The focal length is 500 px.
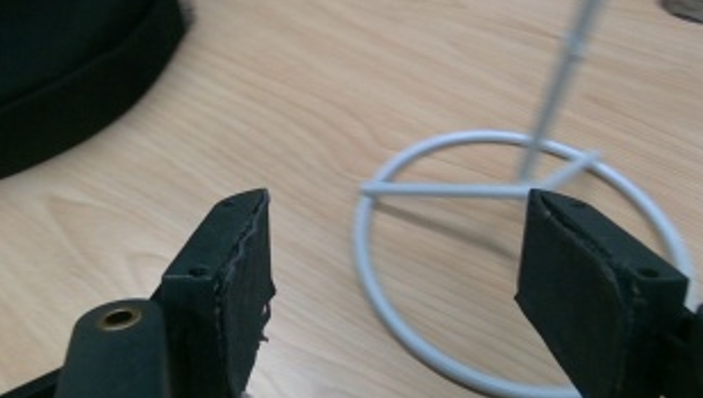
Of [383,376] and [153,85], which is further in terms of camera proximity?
[153,85]

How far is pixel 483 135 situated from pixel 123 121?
18.8cm

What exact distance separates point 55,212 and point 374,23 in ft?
0.732

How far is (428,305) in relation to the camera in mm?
189

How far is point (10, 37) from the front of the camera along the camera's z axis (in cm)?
23.1

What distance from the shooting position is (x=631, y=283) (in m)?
0.069

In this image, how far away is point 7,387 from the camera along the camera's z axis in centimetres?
16.8

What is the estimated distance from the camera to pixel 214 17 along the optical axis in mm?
337

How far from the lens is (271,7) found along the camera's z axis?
0.348 meters

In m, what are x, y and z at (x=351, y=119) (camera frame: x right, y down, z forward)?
(0.000, -0.043, 0.264)

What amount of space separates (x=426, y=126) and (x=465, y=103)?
31 mm

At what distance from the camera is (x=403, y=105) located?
27.2 cm

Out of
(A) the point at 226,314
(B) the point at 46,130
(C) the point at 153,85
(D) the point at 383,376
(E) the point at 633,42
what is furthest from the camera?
(E) the point at 633,42

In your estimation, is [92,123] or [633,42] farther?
[633,42]

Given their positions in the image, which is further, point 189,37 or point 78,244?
point 189,37

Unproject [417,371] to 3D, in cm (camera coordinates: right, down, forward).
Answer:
(2.3, 6.0, 17.2)

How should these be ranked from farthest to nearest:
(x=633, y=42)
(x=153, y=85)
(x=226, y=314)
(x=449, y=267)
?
1. (x=633, y=42)
2. (x=153, y=85)
3. (x=449, y=267)
4. (x=226, y=314)

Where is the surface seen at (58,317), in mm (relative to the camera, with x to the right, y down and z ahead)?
(-110, 44, 185)

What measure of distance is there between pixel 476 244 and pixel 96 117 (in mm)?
196

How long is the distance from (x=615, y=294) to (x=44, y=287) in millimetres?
201

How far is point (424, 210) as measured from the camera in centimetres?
22.1

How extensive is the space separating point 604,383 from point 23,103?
0.249 m

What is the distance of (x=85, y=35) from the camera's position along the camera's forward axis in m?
0.242
